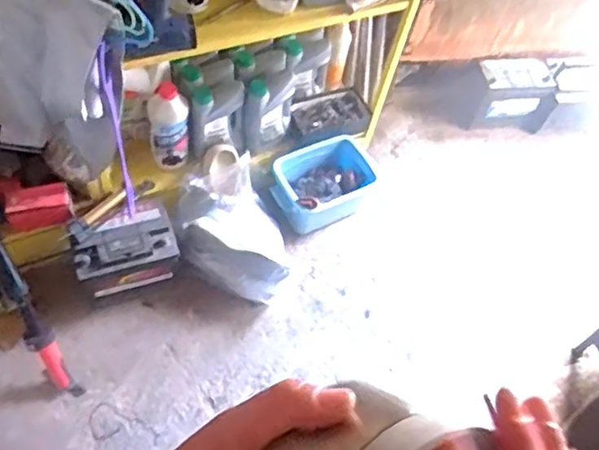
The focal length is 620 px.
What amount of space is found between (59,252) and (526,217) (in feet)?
4.47

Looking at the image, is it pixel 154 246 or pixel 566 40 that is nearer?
pixel 154 246

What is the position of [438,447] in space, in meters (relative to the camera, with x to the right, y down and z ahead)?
(0.052, 0.083, 0.231)

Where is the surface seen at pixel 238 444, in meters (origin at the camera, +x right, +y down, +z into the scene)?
(-0.027, 0.096, 0.270)

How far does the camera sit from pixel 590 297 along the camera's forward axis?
70.84 inches

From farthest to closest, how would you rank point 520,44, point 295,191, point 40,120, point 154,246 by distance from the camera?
point 520,44 > point 295,191 > point 154,246 > point 40,120

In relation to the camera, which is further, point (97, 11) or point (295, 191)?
point (295, 191)

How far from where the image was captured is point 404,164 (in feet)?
6.36

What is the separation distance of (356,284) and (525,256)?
0.54m

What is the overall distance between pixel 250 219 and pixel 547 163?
1.02 m

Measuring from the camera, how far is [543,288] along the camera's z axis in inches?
70.99

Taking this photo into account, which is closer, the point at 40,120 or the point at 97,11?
the point at 97,11

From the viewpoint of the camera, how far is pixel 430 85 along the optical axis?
2.00m

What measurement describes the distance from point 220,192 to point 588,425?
1072mm

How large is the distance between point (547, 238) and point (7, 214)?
150.3 cm

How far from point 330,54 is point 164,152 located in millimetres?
517

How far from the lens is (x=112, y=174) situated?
1.49m

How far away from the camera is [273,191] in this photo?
67.56 inches

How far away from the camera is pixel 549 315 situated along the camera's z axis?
1.75m

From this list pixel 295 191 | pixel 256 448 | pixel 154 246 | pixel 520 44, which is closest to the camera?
pixel 256 448

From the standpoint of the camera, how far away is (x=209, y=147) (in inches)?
62.80

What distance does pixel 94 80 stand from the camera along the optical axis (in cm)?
101.5

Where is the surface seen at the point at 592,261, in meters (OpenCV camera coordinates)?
(0.884, 0.109, 1.867)
